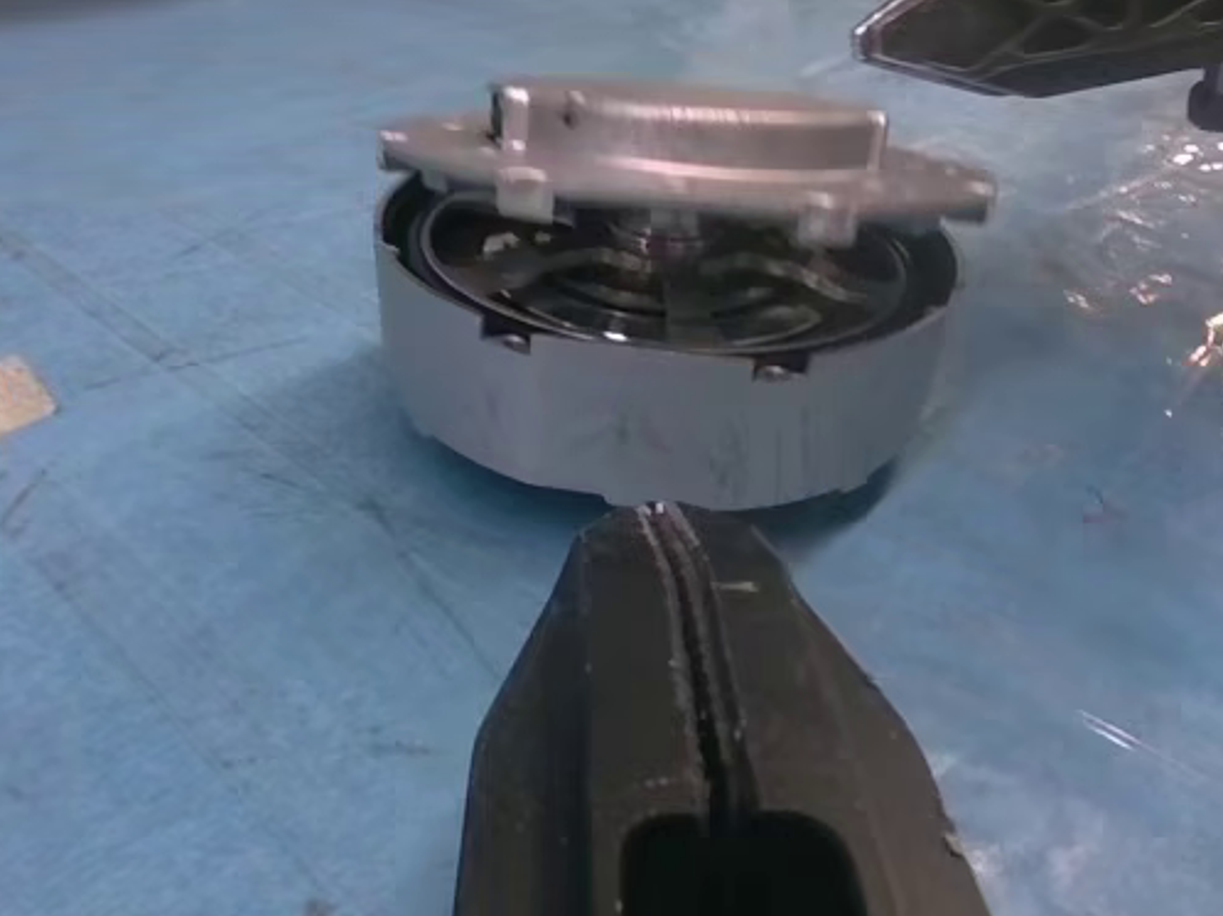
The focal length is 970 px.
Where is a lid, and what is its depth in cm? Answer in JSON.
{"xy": [688, 143], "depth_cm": 11.9}
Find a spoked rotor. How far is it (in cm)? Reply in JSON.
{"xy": [652, 303], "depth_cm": 13.2}
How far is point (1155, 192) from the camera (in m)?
0.294
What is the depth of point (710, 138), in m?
0.119
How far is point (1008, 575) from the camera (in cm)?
14.9
